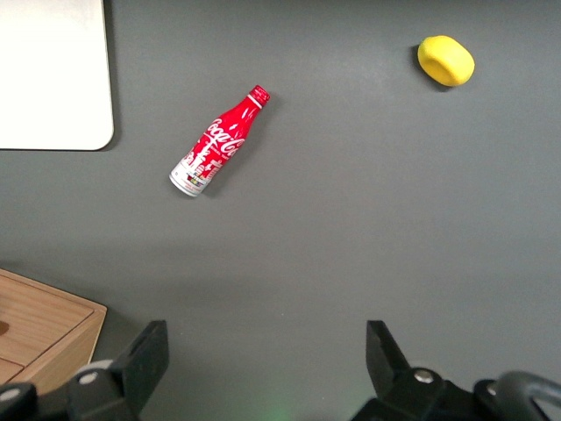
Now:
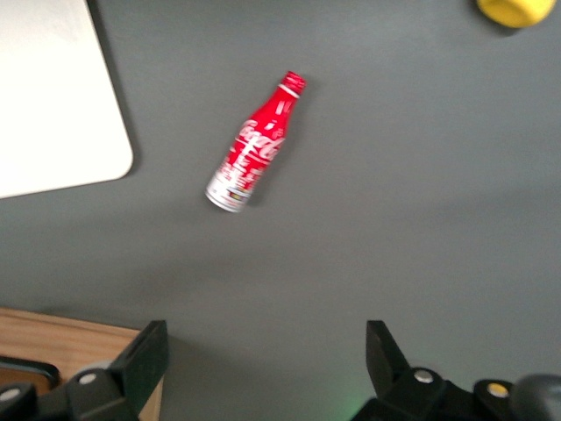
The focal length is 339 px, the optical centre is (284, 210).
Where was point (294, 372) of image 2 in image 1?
[222, 366]
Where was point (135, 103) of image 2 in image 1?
[125, 89]
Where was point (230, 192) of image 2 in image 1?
[189, 176]
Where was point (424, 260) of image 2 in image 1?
[356, 274]
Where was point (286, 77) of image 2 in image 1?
[254, 89]
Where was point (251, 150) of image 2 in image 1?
[213, 143]
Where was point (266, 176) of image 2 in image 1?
[224, 169]
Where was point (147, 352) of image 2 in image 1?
on the gripper
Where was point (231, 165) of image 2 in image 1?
[195, 153]
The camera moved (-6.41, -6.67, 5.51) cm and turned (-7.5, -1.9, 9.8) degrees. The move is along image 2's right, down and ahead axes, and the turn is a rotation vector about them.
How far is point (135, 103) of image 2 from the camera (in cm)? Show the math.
In image 1: (125, 89)
Lens distortion: small
Without the rotation = (125, 89) rotated by (7.5, 1.9, -9.8) degrees = (108, 69)
Disparity in y = 69 - 103 = -34 px
Pixels from centre = 69 - 210 = -141 px
Depth = (focal length × move down - pixels from centre × move ahead) / disparity = (339 × (-6.67) - (-141) × 5.51) / (-34) = (-2261.13 - (-776.91)) / (-34) = -1484.22 / (-34) = 43.7 cm
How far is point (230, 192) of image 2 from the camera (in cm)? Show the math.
In image 1: (189, 176)
Lens distortion: small
Without the rotation = (189, 176) rotated by (7.5, 1.9, -9.8) degrees = (191, 147)
Disparity in y = 147 - 192 = -45 px
Pixels from centre = 147 - 210 = -63 px
Depth = (focal length × move down - pixels from centre × move ahead) / disparity = (339 × (-6.67) - (-63) × 5.51) / (-45) = (-2261.13 - (-347.13)) / (-45) = -1914 / (-45) = 42.5 cm
